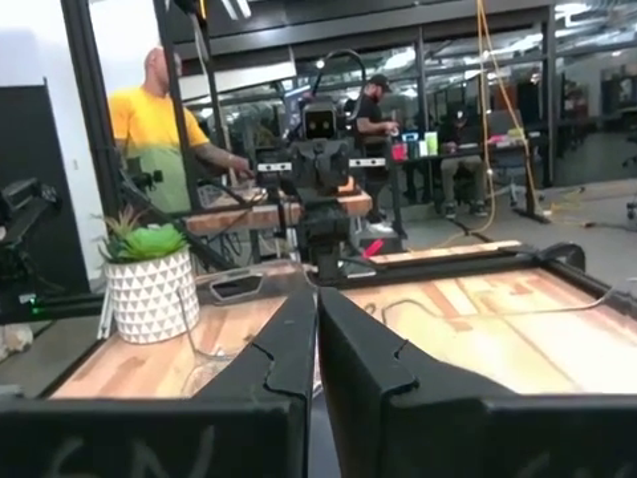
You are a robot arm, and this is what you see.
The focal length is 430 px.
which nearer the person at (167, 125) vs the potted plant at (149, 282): The potted plant.
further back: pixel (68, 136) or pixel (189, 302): Pixel (68, 136).
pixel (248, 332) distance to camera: 0.64 m.
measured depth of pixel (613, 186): 4.92 m.
